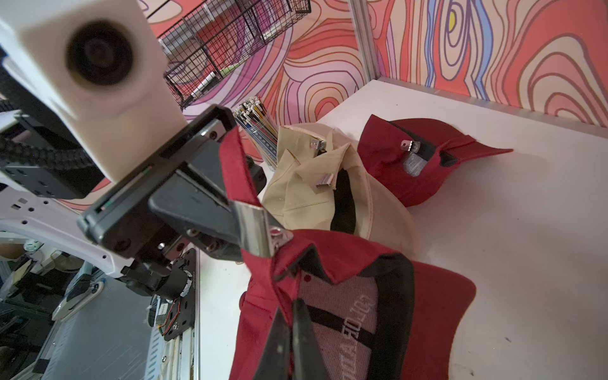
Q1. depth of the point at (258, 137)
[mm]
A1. Roughly 560mm.

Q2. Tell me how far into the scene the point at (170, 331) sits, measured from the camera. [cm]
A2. It's 43.7cm away.

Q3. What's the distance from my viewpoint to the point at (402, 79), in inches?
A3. About 25.3in.

